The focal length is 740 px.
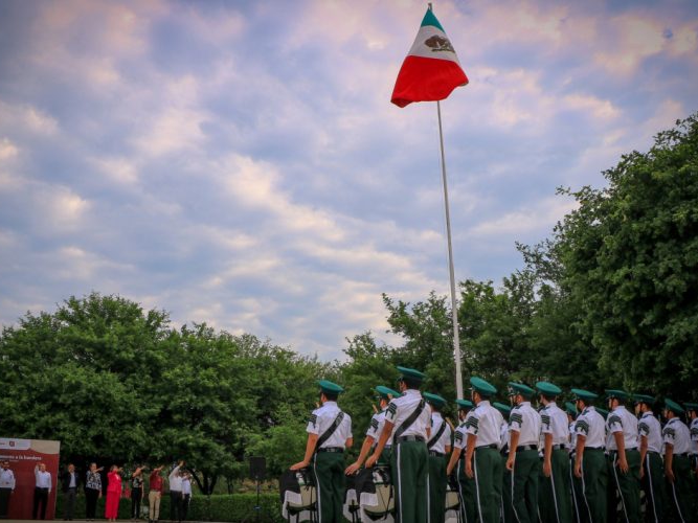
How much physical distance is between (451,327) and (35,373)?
20.4 meters

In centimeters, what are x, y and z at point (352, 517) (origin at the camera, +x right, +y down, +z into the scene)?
(5, 401, 1168)

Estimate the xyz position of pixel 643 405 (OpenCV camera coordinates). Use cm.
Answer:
(557, 273, 1428)

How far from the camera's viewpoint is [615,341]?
18001mm

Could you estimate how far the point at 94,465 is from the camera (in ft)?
84.6

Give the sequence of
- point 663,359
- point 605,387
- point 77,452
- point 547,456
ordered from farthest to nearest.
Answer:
point 77,452 → point 605,387 → point 663,359 → point 547,456

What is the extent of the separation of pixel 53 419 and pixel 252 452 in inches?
361

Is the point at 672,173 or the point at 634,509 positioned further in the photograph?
the point at 672,173

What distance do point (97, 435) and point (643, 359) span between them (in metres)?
25.9

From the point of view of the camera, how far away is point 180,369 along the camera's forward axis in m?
37.9

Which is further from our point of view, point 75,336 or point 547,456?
point 75,336

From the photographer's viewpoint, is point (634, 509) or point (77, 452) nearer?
point (634, 509)

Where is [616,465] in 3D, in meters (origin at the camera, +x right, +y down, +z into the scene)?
(4.77, 3.64, 13.39)

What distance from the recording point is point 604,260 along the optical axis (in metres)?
17.7

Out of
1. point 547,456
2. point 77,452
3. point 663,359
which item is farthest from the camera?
point 77,452

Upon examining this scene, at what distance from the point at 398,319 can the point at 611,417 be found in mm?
16183

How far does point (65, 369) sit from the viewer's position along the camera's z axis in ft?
115

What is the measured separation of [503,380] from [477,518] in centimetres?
1559

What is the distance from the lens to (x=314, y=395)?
49.5 metres

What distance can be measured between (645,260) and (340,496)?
9.97 m

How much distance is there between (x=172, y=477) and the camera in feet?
86.2

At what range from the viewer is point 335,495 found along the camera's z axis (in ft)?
33.5

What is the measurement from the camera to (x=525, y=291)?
28.5 metres
